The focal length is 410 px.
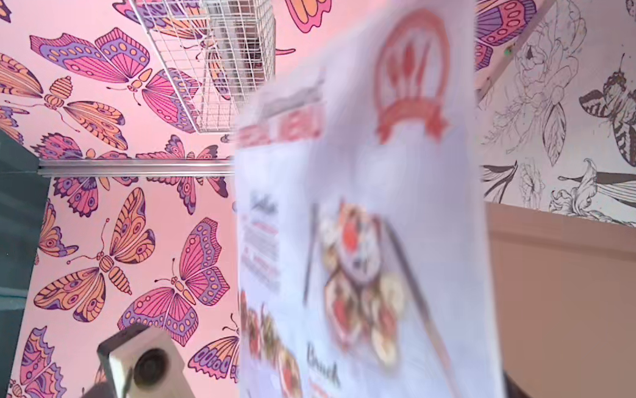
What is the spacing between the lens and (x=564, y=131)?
1.549 feet

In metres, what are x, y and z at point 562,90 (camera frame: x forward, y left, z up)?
(0.472, -0.273, 0.115)

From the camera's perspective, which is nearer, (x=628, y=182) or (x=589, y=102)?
(x=628, y=182)

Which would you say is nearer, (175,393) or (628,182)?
(175,393)

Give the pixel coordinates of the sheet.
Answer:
(375, 287)

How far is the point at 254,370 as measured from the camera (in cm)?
16.3

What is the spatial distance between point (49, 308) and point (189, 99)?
0.568 metres

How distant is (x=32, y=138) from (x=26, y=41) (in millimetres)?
351

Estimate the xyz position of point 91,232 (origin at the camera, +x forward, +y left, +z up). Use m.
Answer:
(0.956, 0.539, -0.072)

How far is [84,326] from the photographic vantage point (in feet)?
2.962

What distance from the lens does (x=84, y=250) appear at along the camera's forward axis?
3.103 ft

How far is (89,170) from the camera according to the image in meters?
0.972

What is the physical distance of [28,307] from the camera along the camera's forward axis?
90.9 cm

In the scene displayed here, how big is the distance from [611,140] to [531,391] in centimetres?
27.3

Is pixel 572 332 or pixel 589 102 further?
pixel 589 102

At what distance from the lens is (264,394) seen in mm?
158

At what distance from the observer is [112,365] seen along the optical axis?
0.778 ft

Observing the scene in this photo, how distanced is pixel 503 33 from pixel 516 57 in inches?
1.76
